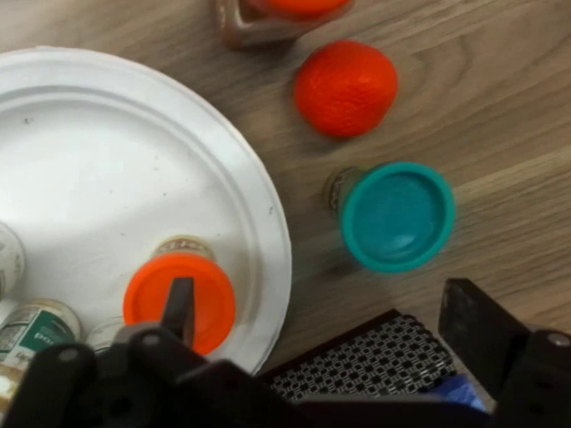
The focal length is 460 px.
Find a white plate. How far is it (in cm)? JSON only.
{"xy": [79, 165], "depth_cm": 23.8}
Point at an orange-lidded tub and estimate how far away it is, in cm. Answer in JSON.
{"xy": [212, 302], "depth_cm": 20.9}
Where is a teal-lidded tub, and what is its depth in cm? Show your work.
Position in the image: (398, 217)
Edges: (351, 253), (444, 179)
Size in the image = sqrt((444 - 351)^2 + (253 - 179)^2) = 119 px
Real size ≈ 5.1 cm
Depth = focal length * real size / size in the image = 460 * 5.1 / 119 = 19.7 cm
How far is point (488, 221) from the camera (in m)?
0.269
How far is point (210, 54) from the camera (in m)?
0.229
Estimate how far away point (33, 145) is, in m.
0.233
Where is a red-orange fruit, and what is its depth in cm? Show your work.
Position in the image: (346, 88)
Edges: (307, 58), (382, 118)
Size in the image = sqrt((382 - 307)^2 + (118 - 58)^2) = 96 px
Real size ≈ 4.4 cm
Depth = focal length * real size / size in the image = 460 * 4.4 / 96 = 21.1 cm
